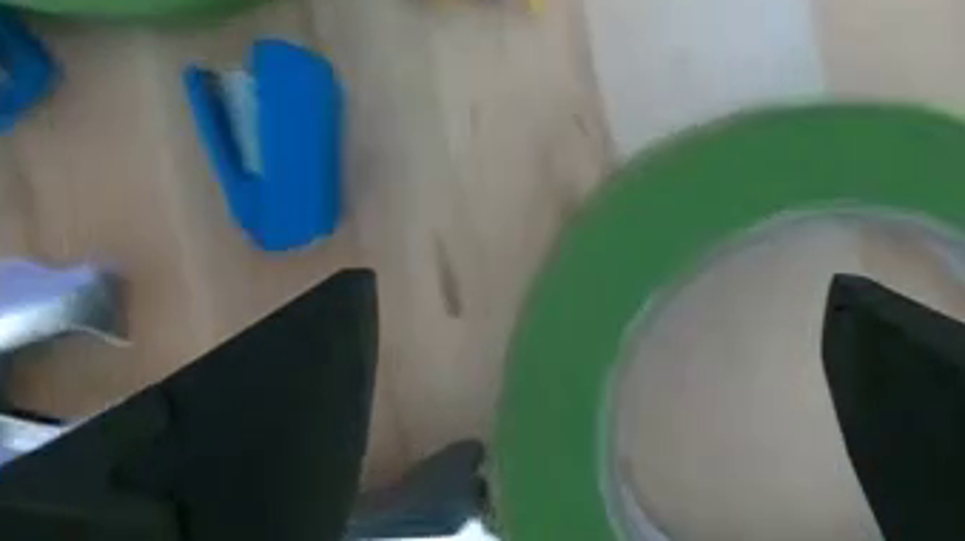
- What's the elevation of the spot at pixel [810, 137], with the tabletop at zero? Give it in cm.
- About 2.3 centimetres
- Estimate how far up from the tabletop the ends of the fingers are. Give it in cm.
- About 7.5 centimetres
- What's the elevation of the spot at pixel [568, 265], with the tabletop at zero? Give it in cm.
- About 2.2 centimetres
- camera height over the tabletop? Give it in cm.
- About 18.4 centimetres
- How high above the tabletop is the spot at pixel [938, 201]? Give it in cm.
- About 2.4 centimetres
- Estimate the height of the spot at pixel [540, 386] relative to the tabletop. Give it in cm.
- About 2.2 centimetres
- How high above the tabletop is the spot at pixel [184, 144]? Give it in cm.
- About 0.0 centimetres
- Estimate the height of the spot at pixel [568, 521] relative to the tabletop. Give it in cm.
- About 2.3 centimetres
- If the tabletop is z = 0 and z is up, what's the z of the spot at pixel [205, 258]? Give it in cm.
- About 0.0 centimetres
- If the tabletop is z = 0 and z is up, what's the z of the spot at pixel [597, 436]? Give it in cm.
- About 2.3 centimetres
